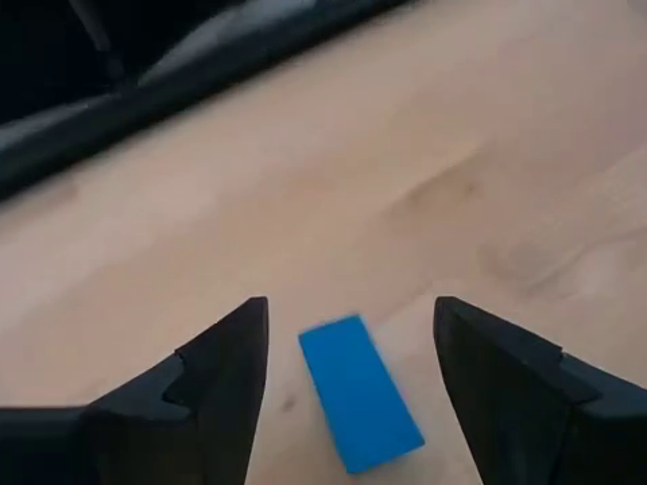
The 3D distance between the lone blue block at [360, 392] and the point at [368, 414] comes to 0.4 in.
The 3D distance between the point at [516, 63] and the point at [392, 373] comes to 8.1 in.
The 3D distance between the point at [492, 201] and the point at [510, 63] comes to 4.0 in.
The 3D distance between the point at [297, 348] and the point at [607, 202] comes to 7.0 in.
Relative to the camera, the point at [392, 373] sits at a depth of 7.6 in.
Relative to the camera, the lone blue block at [360, 392] sits at a depth of 6.9 in.
Of the point at [297, 348] and the point at [368, 414], the one nearer the lens is the point at [368, 414].
